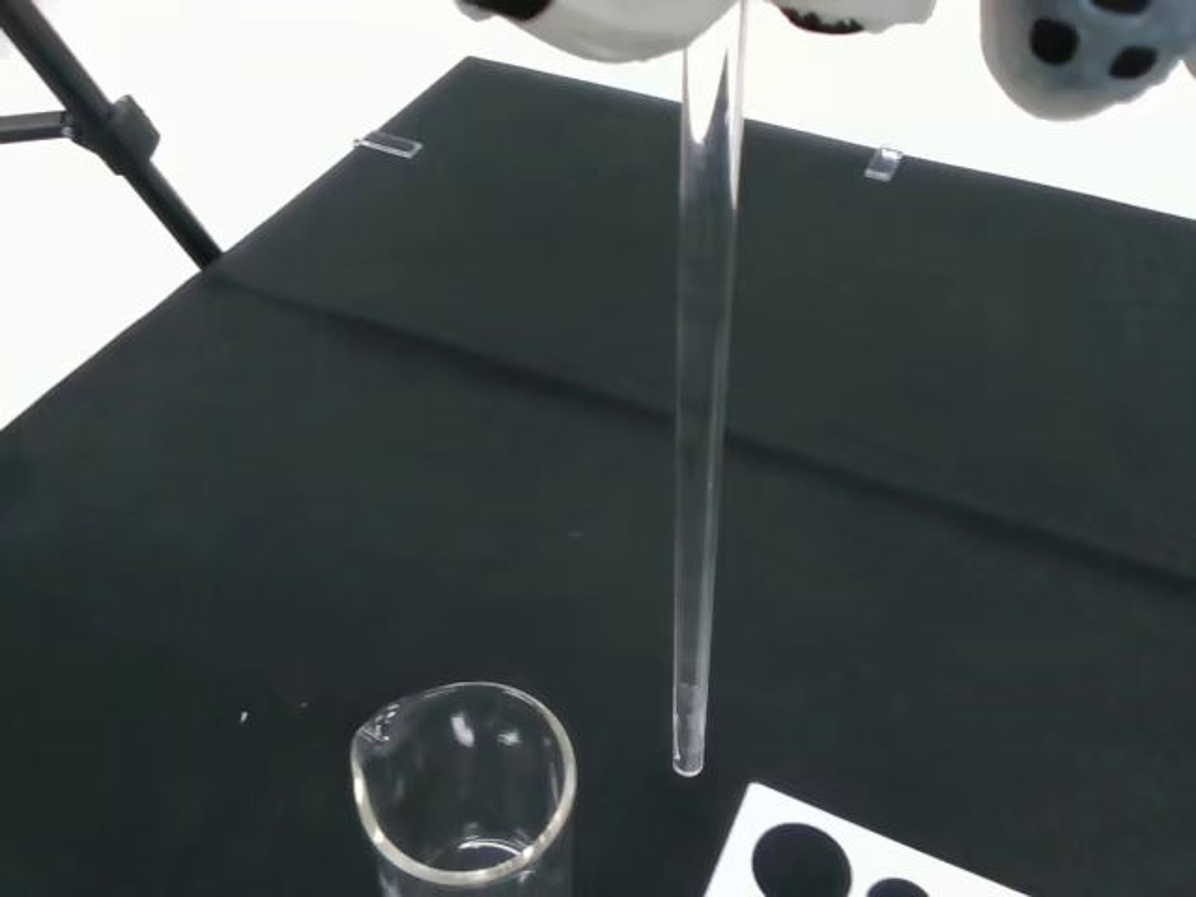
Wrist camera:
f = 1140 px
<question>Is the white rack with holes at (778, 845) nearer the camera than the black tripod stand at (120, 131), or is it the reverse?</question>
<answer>the white rack with holes</answer>
